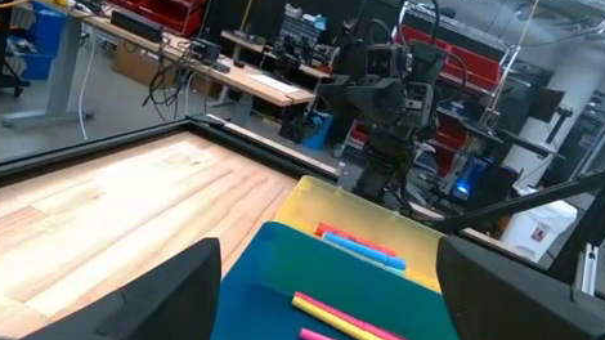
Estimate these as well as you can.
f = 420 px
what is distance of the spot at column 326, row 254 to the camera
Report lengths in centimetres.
41.3 cm
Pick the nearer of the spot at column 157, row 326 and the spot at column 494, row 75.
the spot at column 157, row 326
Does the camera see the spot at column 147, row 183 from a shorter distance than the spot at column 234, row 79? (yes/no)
yes
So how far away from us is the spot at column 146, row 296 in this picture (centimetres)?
6.9 cm
